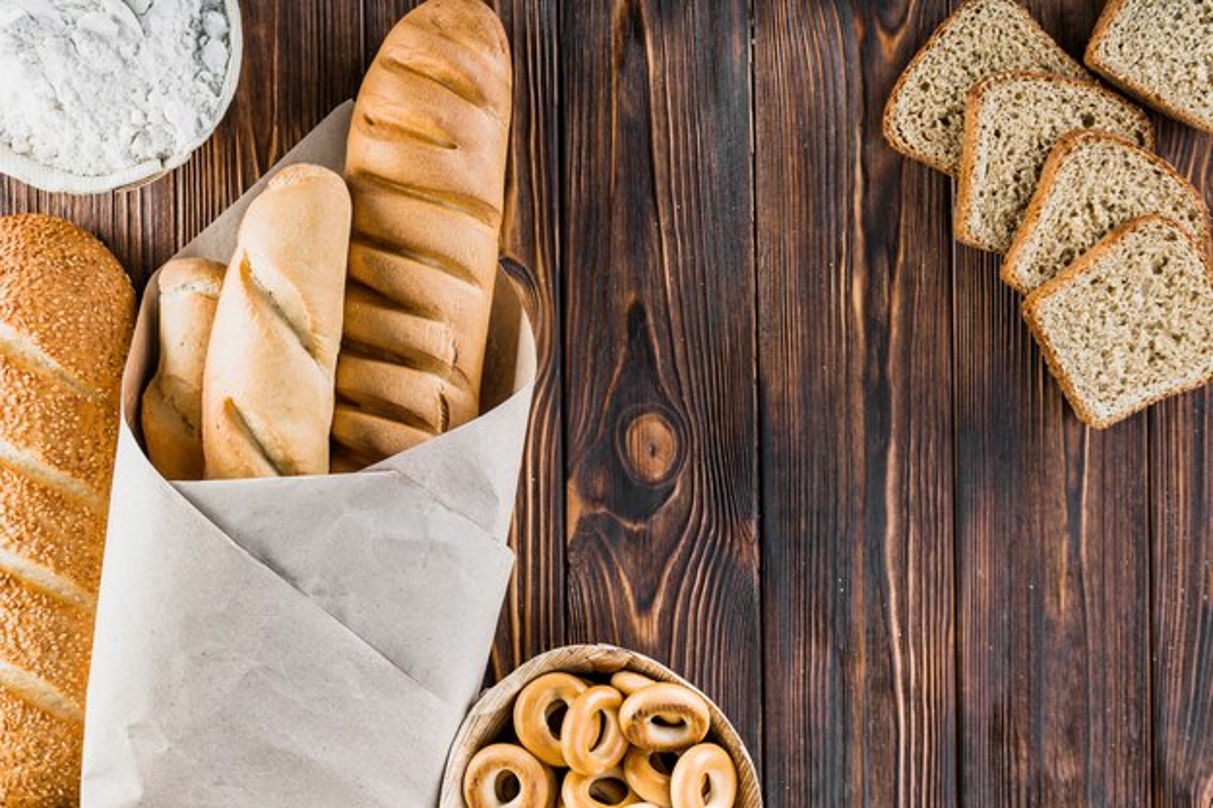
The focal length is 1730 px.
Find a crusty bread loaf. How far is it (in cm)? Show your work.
Position in the image: (279, 332)
Edges: (252, 475), (307, 165)
Apparent size = √((307 - 252)² + (475 - 165)²) = 315 px
Actual size ≈ 18.0 cm
Distance = focal length · actual size / apparent size = 1730 · 18.0 / 315 = 98.9 cm
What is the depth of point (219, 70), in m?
1.039
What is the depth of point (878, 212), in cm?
114.1
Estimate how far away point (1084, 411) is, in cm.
113.3
